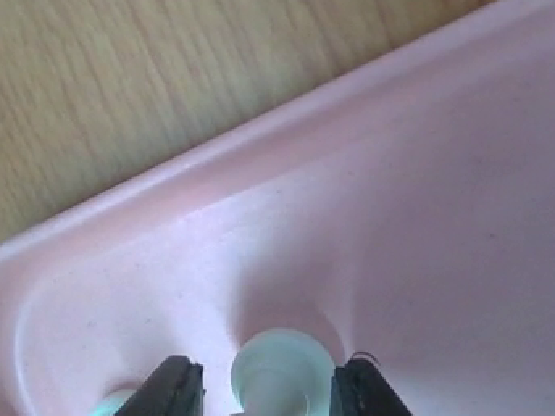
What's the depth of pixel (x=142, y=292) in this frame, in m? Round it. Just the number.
0.11
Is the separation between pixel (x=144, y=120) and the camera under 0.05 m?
no
